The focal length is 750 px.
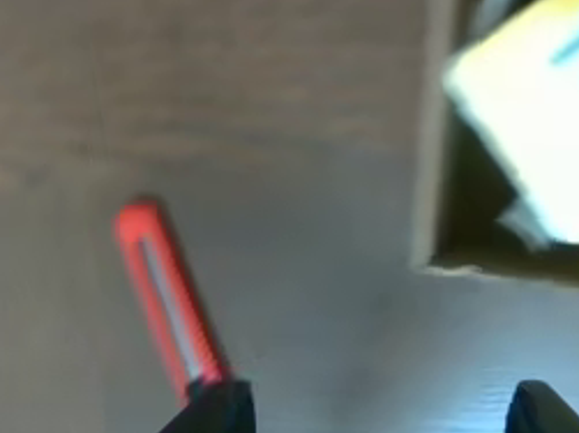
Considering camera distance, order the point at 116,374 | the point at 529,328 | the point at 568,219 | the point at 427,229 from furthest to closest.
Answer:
the point at 116,374
the point at 529,328
the point at 427,229
the point at 568,219

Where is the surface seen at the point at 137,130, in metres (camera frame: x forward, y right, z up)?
(0.406, -0.079, 0.046)

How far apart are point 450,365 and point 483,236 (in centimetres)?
6.7

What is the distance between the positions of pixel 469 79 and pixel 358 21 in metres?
0.13

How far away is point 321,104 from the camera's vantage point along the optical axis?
14.70 inches

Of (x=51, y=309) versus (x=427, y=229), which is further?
(x=51, y=309)

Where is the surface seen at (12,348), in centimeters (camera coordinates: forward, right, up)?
(44.2, -15.2, -7.3)

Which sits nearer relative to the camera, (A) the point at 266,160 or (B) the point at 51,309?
(A) the point at 266,160

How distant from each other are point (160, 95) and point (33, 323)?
0.481 feet

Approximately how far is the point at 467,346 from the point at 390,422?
0.181 feet

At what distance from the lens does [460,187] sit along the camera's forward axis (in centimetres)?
34.8

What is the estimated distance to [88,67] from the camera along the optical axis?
412mm

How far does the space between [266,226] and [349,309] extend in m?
0.06

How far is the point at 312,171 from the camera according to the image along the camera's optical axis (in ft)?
1.24

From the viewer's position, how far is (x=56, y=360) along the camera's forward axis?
434 millimetres

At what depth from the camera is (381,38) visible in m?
0.36

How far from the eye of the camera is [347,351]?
1.254 feet

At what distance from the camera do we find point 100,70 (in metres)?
0.41

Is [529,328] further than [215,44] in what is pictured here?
No

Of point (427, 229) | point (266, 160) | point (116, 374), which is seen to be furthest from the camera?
point (116, 374)

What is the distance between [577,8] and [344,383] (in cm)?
22.3

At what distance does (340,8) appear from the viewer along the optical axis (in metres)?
0.37

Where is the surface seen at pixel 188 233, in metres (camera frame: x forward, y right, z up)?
(0.403, -0.052, -0.008)
